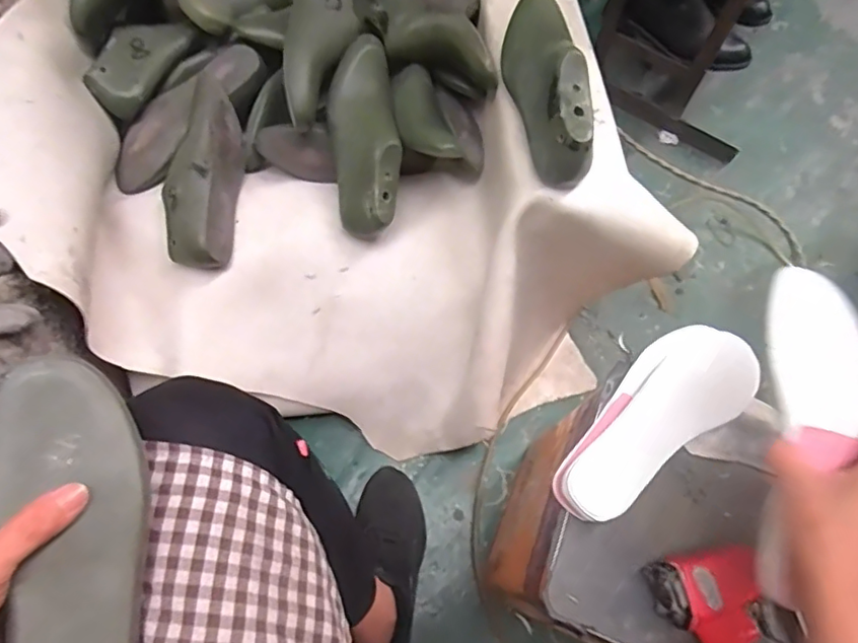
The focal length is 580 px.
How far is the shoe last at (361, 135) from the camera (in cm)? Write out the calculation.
Edges: (354, 40), (379, 232)
True size: about 25.6 cm
Apparent size = sqrt((379 - 354)^2 + (232 - 40)^2) = 194 px
Depth = focal length * true size / apparent size = 580 * 25.6 / 194 = 76.5 cm
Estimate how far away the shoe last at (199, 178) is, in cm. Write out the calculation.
Edges: (213, 61), (181, 264)
True size: about 26.5 cm
Apparent size = sqrt((213 - 181)^2 + (264 - 61)^2) = 206 px
Depth = focal length * true size / apparent size = 580 * 26.5 / 206 = 74.6 cm
